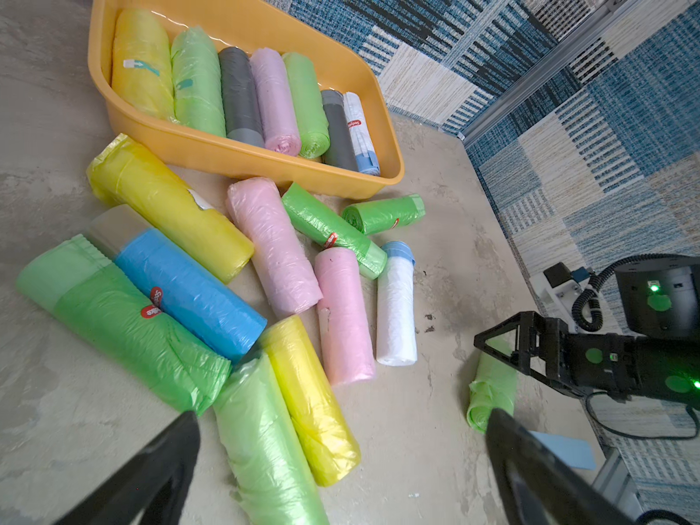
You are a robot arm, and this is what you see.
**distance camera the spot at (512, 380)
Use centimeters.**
40.5 cm

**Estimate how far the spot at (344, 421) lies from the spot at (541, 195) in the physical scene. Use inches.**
26.1 in

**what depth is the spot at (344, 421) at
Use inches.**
10.1 in

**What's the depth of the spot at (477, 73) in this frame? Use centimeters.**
62.1 cm

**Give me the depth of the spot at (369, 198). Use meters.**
0.426 m

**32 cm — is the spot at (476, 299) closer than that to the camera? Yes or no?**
no

